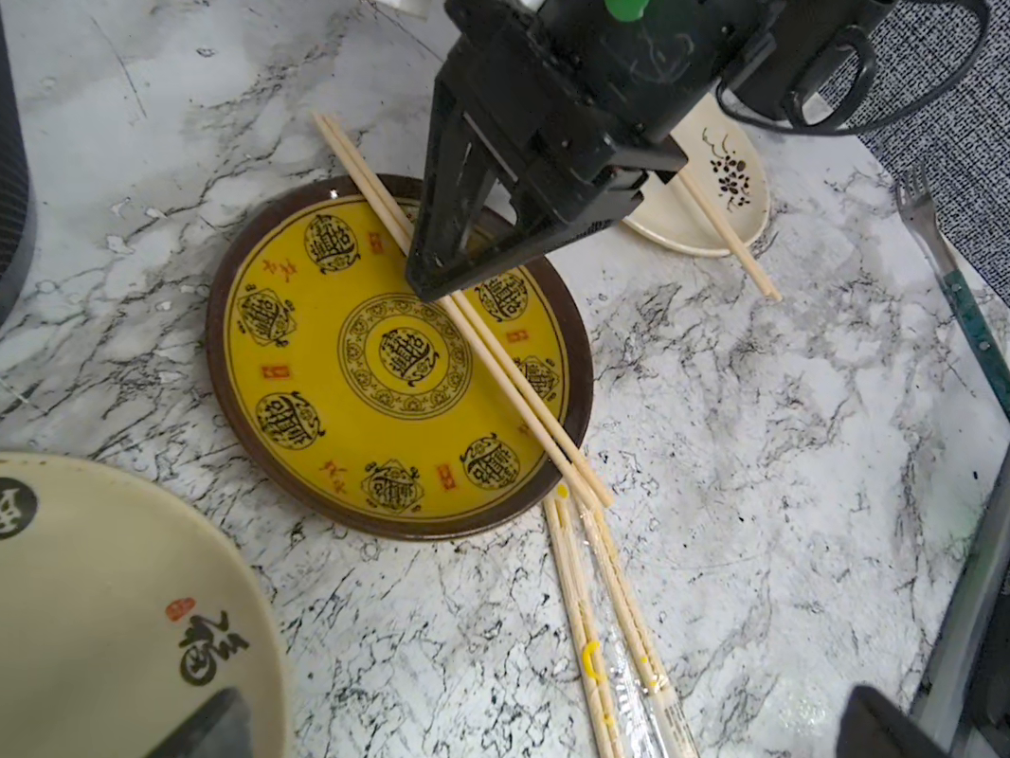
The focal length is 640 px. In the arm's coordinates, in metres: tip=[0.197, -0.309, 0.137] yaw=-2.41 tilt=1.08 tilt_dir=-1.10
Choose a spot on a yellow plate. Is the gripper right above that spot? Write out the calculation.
Yellow plate: at (352, 388)
Where the gripper would land: (356, 747)
Error right in the picture ~ -0.018 m
Error up in the picture ~ 0.109 m
Picture right, in the arm's axes = (cos(yaw), sin(yaw)) = (cos(-2.41), sin(-2.41)) = (-0.744, -0.668)
Picture up, in the arm's axes = (-sin(yaw), cos(yaw)) = (0.668, -0.744)
Move = error right * picture right + error up * picture up = -0.018 * (-0.744, -0.668) + 0.109 * (0.668, -0.744) = (0.086, -0.069) m
New position = tip + move = (0.197, -0.309) + (0.086, -0.069) = (0.283, -0.378) m
Length of the move = sqrt(0.086**2 + (-0.069)**2) = 0.110 m
Lined up (within 0.02 m)? 0.110 >= 0.02, so no
